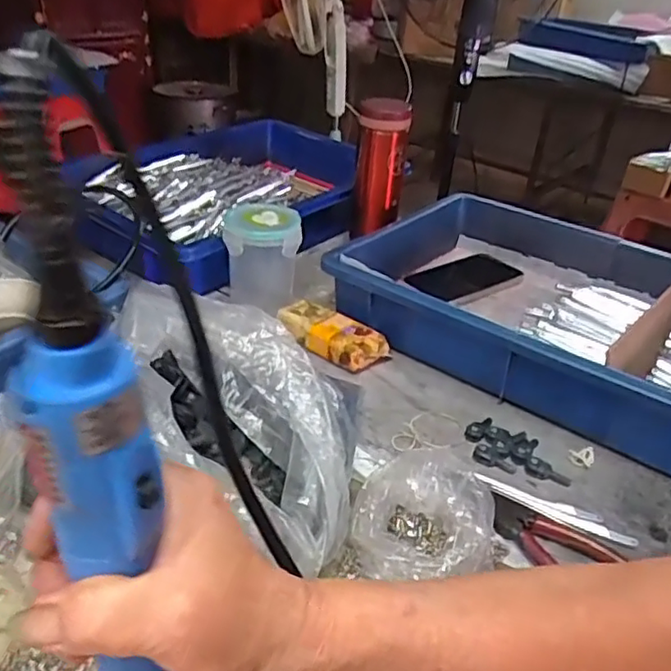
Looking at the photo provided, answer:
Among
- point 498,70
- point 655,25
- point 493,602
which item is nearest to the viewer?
point 493,602

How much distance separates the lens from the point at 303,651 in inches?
9.17

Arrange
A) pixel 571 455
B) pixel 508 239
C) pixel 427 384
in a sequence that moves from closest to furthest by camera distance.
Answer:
pixel 571 455, pixel 427 384, pixel 508 239

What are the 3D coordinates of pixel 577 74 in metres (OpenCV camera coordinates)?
(0.654, -0.705, 1.699)

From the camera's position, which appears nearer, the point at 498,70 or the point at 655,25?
the point at 655,25

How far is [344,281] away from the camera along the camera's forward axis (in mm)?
608

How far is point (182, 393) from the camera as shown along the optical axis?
508 millimetres

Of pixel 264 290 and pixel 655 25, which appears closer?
pixel 264 290

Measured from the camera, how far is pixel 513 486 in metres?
0.472

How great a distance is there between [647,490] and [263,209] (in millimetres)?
424

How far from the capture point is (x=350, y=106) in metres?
2.051

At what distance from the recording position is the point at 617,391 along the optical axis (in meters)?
0.476

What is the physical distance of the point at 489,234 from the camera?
77.6 centimetres

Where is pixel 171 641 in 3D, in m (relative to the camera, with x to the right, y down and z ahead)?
(-0.052, 0.096, 0.198)

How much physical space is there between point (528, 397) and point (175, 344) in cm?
29.7

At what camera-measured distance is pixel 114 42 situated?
7.195 feet

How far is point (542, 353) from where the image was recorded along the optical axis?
501mm

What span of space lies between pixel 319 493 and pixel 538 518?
160mm

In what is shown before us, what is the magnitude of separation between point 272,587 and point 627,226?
156.2 centimetres

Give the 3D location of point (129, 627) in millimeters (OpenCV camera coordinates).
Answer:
(-64, 90, 195)

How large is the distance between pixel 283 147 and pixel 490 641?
87.9 cm

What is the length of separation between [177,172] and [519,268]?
455 millimetres

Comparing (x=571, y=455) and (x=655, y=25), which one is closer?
(x=571, y=455)
